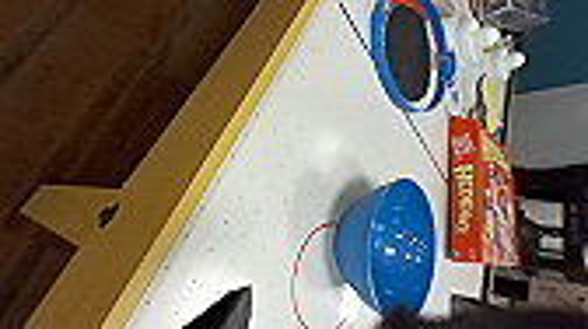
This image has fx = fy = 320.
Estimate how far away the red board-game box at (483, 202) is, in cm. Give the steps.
True size ≈ 24.3 cm
Edge pixels: (483, 131), (483, 260)
Size in the image = 260 − 131 = 129 px
Distance from the camera = focal length × true size ÷ size in the image = 320 × 24.3 ÷ 129 = 60.3 cm
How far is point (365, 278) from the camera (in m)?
0.30
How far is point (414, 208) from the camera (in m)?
0.40
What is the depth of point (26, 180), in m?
0.78
